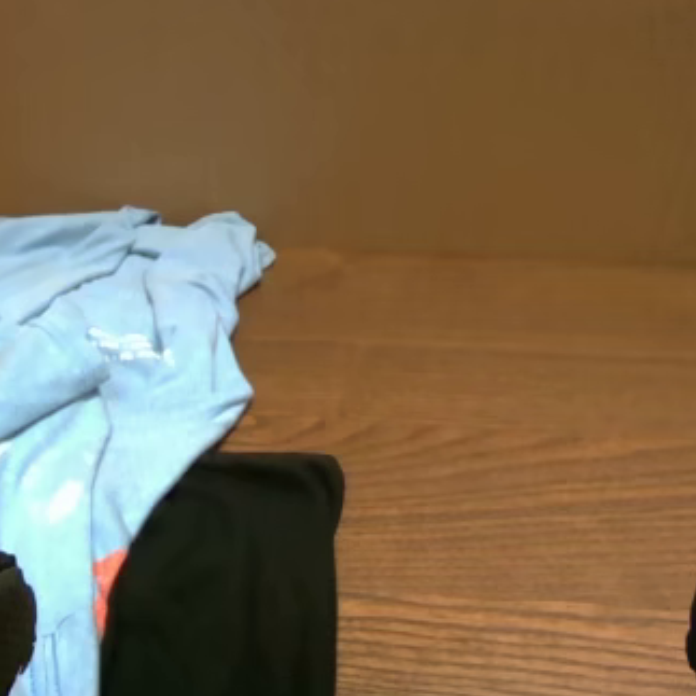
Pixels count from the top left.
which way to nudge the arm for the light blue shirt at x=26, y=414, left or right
left

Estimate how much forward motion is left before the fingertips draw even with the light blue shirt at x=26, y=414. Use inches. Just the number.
8.2

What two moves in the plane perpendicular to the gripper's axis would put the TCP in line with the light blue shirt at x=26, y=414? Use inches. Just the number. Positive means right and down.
(-6.2, 4.0)

